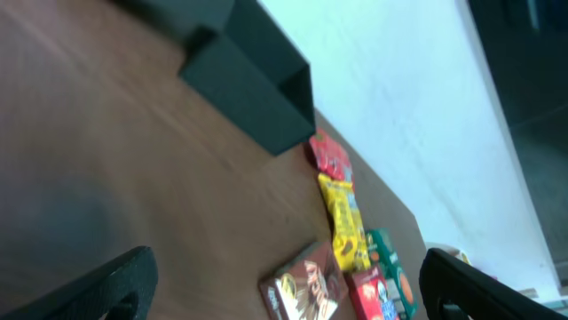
Query: Point <316, 95> vs point <127, 221>: is the first one farther from the camera? Write 1 for yes and 0 for no.
Result: 1
Query: What's the range from the camera to point <176, 303>? Tell me briefly.
Result: Roughly 0.224 m from the viewpoint.
Query: What's the z-distance of point <156, 115> from the camera? Tell me briefly.
Result: Point <156, 115> sits about 0.290 m away.
Query: What's the range from the camera to point <457, 142>? Tell me briefly.
Result: About 0.852 m.
